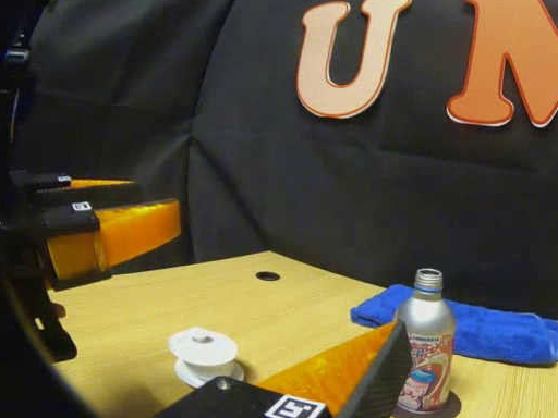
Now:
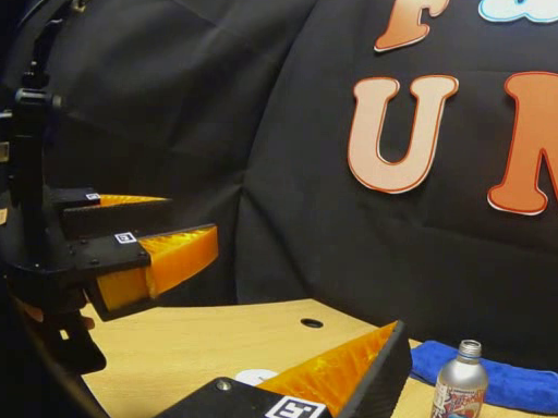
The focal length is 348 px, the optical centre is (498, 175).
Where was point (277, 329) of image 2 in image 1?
[233, 285]
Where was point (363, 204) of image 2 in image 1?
[314, 135]
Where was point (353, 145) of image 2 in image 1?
[302, 74]
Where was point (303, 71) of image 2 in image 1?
[255, 11]
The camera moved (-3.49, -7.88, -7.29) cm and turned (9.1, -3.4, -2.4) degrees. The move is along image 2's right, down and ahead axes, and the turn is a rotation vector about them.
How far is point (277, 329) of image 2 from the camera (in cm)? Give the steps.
Same point in image 1: (233, 285)
Lens distortion: too large to triangulate
Estimated depth ≈ 55.4 cm
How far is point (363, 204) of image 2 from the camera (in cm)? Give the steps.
Same point in image 1: (314, 135)
Lens distortion: too large to triangulate
Estimated depth ≈ 76.0 cm
